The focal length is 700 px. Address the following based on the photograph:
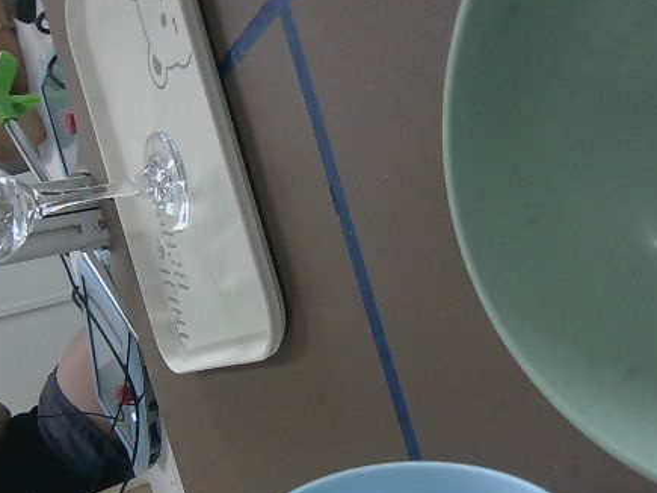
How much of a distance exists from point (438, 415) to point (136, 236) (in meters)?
0.355

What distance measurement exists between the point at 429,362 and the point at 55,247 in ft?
1.465

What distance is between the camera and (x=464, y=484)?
0.167 meters

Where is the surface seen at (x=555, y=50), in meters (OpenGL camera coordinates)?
(0.054, 0.047, -0.169)

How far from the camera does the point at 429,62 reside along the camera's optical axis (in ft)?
0.844

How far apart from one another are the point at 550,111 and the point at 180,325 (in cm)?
42.7

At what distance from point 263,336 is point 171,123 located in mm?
159

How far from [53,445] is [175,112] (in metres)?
1.203

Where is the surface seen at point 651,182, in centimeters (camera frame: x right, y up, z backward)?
(8.2, 1.6, -17.6)

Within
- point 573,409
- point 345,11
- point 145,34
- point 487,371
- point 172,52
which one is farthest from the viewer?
point 145,34

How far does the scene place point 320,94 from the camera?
32.2 cm

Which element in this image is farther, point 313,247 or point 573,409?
point 313,247

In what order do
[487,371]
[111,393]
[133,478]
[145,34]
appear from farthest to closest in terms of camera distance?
1. [133,478]
2. [111,393]
3. [145,34]
4. [487,371]

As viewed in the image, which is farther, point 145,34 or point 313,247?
point 145,34

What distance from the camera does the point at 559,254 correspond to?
0.176m

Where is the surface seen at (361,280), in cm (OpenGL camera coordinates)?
(1.5, -1.6, -32.6)

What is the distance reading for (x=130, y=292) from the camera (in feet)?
2.133

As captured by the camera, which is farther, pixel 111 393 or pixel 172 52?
pixel 111 393

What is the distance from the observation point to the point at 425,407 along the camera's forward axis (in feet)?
1.004

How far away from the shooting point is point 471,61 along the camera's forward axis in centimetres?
16.5

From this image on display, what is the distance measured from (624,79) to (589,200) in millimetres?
31

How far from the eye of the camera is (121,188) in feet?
1.606

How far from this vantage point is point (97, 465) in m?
1.417
